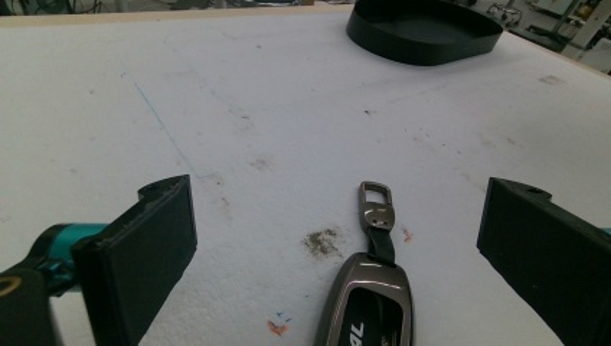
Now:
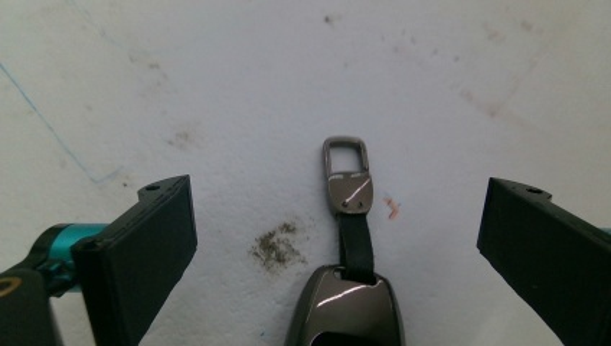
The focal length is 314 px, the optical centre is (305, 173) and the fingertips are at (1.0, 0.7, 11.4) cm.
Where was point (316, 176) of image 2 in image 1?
[353, 204]
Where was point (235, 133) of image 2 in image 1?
[298, 167]
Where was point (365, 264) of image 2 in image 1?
[388, 257]
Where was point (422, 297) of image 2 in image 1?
[428, 298]
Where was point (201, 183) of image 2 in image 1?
[271, 193]
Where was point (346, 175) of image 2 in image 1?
[376, 203]
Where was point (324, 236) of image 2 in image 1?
[357, 243]
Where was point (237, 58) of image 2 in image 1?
[302, 123]
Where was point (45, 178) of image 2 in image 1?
[165, 168]
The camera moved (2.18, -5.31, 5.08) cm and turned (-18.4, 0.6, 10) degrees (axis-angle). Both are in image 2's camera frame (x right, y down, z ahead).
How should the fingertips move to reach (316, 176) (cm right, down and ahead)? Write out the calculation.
In image 1: (353, 204)
Lens distortion: small
Without the rotation = (353, 204) rotated by (18.4, -0.6, -10) degrees = (347, 94)
Disparity in y = 94 - 176 = -82 px
Pixels from centre = 94 - 173 = -79 px
Depth = (focal length · move down - pixels from centre · move ahead) / disparity = (314 · (-5.31) - (-79) · 5.08) / (-82) = (-1667.34 - (-401.32)) / (-82) = -1266.02 / (-82) = 15.4 cm
Right of the camera = (x - centre x) · depth / focal length = (316 - 305) · 15.4 / 314 = 0.5 cm
Down from the camera = (y - centre y) · depth / focal length = (176 - 173) · 15.4 / 314 = 0.1 cm
Offset = (right, down, depth) - fingertips = (0.5, 0.1, 15.4) - (1.0, 0.7, 11.4) = (-0.5, -0.6, 4.0) cm
If I closed now, would that point be between the fingertips? no
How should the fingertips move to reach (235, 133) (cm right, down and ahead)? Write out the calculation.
In image 1: (298, 167)
Lens distortion: small
Without the rotation = (298, 167) rotated by (18.4, -0.6, -10) degrees = (284, 64)
Disparity in y = 64 - 133 = -69 px
Pixels from centre = 64 - 173 = -109 px
Depth = (focal length · move down - pixels from centre · move ahead) / disparity = (314 · (-5.31) - (-109) · 5.08) / (-69) = (-1667.34 - (-553.72)) / (-69) = -1113.62 / (-69) = 16.1 cm
Right of the camera = (x - centre x) · depth / focal length = (235 - 305) · 16.1 / 314 = -3.6 cm
Down from the camera = (y - centre y) · depth / focal length = (133 - 173) · 16.1 / 314 = -2.1 cm
Offset = (right, down, depth) - fingertips = (-3.6, -2.1, 16.1) - (1.0, 0.7, 11.4) = (-4.6, -2.8, 4.7) cm
If I closed now, would that point be between the fingertips? no
